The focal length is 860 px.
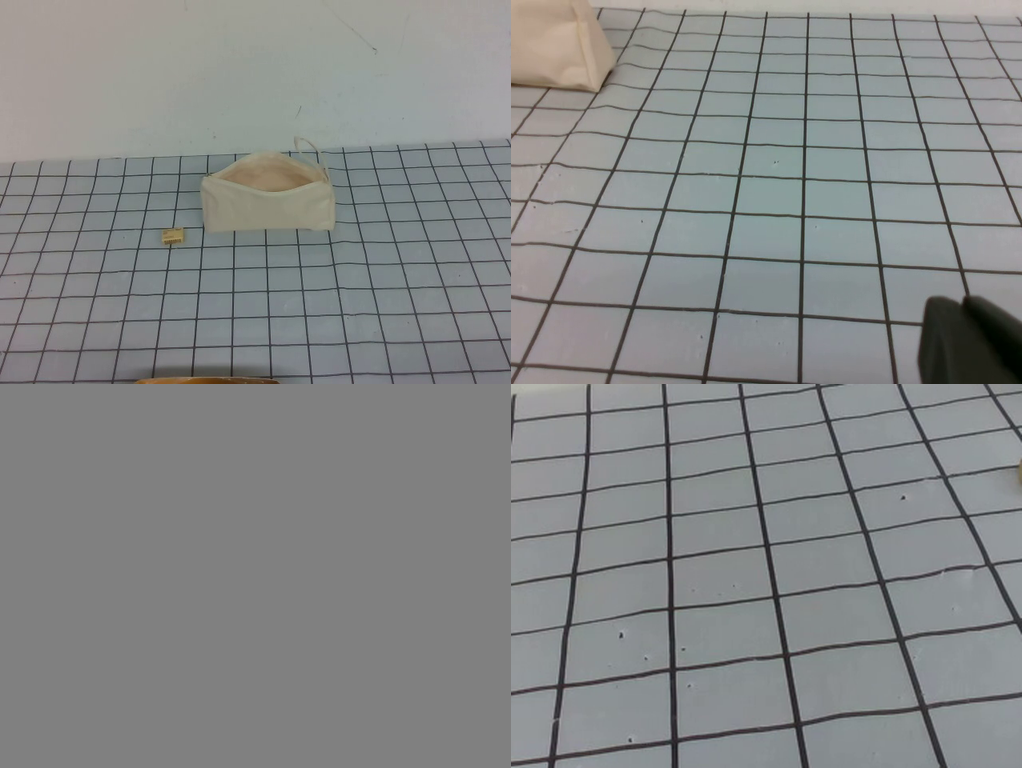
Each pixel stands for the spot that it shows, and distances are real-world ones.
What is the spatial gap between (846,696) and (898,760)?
38mm

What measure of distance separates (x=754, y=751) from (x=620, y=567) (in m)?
0.141

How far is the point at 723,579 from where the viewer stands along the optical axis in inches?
16.18

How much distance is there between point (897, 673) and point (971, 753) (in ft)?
0.160

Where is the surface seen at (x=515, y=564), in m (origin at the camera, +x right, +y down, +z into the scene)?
(-0.128, -0.006, 0.435)

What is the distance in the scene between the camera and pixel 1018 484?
452 millimetres

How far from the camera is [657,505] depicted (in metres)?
0.468

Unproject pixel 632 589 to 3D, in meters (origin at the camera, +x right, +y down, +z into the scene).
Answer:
(-0.064, 0.006, 0.411)

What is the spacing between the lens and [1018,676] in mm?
344

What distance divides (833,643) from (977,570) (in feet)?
0.263

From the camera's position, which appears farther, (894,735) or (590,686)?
(590,686)

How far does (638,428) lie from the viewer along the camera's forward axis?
0.538m

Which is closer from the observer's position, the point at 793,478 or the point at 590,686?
the point at 590,686

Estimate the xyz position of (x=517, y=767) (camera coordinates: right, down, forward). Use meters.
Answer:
(-0.097, 0.074, 0.327)

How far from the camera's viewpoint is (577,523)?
1.511 ft

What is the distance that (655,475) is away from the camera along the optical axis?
0.494 m

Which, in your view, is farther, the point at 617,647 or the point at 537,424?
the point at 537,424

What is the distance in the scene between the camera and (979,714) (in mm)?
330

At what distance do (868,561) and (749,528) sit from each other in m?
0.068

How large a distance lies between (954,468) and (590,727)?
0.244 meters

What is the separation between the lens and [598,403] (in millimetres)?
561

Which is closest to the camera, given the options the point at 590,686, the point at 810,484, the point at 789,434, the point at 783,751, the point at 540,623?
the point at 783,751

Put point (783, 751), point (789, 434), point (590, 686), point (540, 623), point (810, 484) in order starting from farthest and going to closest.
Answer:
point (789, 434) → point (810, 484) → point (540, 623) → point (590, 686) → point (783, 751)
